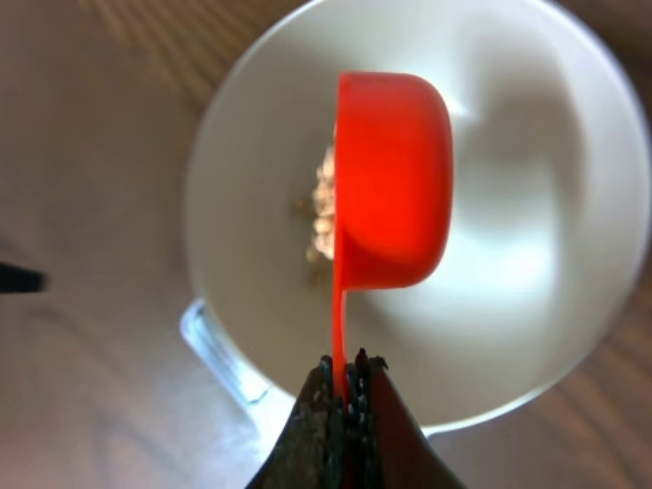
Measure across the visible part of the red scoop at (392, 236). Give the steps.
Real size ≈ 2.6 cm
Edges: (335, 235), (445, 237)
Size in pixels = √((445 - 335)² + (237 - 235)²) = 110 px
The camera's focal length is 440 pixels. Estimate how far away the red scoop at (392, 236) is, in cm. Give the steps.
Distance = focal length × real size / size in pixels = 440 × 2.6 / 110 = 10.4 cm
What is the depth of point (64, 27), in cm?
37.1
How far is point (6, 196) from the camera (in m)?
0.376
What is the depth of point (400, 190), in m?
0.097
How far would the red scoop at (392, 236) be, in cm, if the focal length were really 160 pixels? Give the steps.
Distance = focal length × real size / size in pixels = 160 × 2.6 / 110 = 3.8 cm
